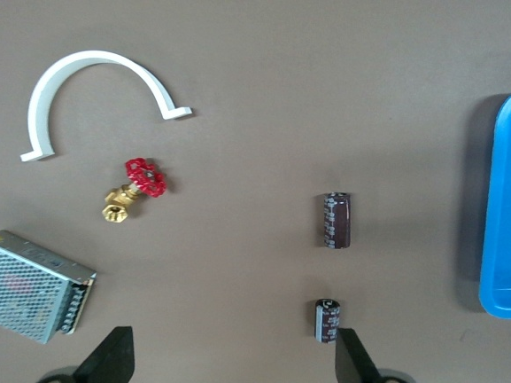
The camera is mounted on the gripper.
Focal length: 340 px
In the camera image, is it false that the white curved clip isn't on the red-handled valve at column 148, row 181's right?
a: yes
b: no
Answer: b
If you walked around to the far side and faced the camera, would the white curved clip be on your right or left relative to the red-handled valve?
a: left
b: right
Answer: b
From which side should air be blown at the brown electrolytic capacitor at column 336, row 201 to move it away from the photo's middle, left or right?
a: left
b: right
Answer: a
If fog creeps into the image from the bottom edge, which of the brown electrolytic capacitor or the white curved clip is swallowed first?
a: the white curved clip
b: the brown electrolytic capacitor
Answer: b
